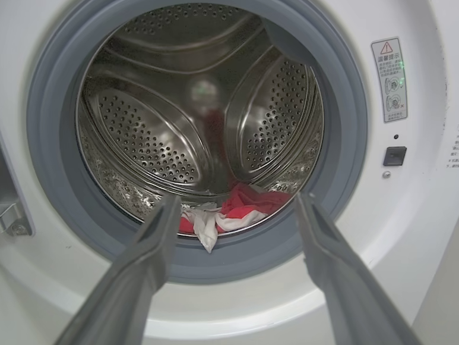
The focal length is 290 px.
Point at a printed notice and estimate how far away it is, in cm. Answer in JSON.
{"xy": [386, 50], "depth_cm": 27.3}
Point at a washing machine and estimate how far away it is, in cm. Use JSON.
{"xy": [101, 125], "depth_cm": 66.7}
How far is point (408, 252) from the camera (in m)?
0.372
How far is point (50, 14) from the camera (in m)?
0.233
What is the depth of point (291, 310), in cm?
40.9
